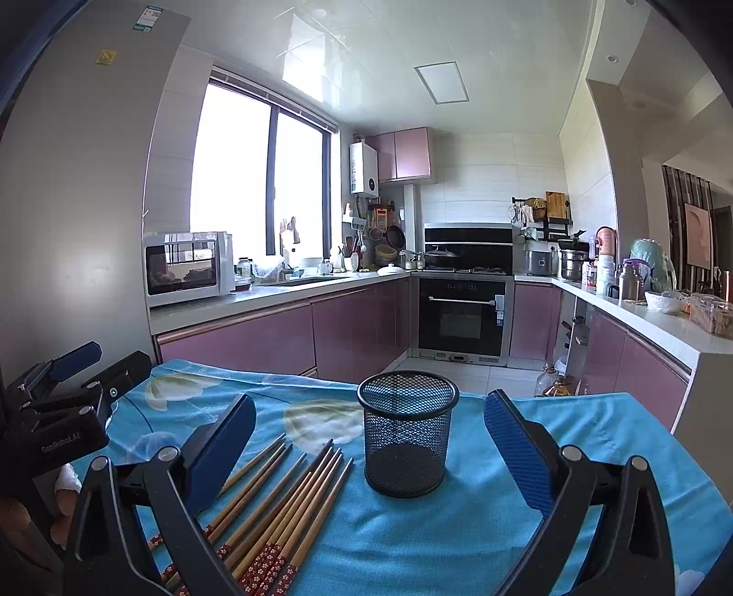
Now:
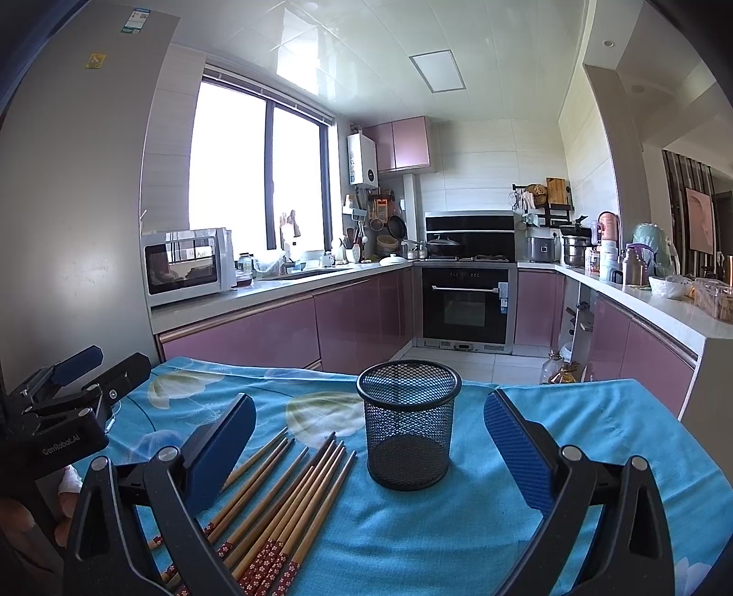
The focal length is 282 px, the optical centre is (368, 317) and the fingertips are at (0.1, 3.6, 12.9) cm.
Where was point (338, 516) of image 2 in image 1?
[336, 521]
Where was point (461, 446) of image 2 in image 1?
[456, 456]
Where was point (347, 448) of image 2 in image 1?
[344, 455]
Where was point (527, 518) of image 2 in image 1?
[521, 526]
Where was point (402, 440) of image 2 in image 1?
[399, 449]
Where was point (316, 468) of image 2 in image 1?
[314, 474]
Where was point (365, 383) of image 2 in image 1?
[365, 392]
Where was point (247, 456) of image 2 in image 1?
[245, 461]
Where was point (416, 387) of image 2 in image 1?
[414, 397]
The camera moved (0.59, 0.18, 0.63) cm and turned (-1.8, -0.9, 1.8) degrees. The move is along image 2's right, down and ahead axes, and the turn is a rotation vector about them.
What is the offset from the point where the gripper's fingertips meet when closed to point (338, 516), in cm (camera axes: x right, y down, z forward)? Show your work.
Same point in image 1: (336, 521)
Lens distortion: too large to triangulate
Depth by eye ≈ 19.6 cm
Right of the camera ≈ -2.5 cm
Down from the camera ≈ 16.9 cm
Offset = (right, down, depth) − fingertips = (-2.5, 16.9, 19.6) − (0.1, 3.6, 12.9) = (-2.6, 13.3, 6.7) cm
If I closed now, would that point be between the fingertips? no
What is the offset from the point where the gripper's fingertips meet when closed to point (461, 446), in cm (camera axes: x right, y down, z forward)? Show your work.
Same point in image 1: (456, 456)
Lens distortion: too large to triangulate
Depth by eye ≈ 27.3 cm
Right of the camera ≈ 10.1 cm
Down from the camera ≈ 14.0 cm
Offset = (right, down, depth) − fingertips = (10.1, 14.0, 27.3) − (0.1, 3.6, 12.9) = (10.0, 10.4, 14.4) cm
If I closed now, would that point be between the fingertips? no
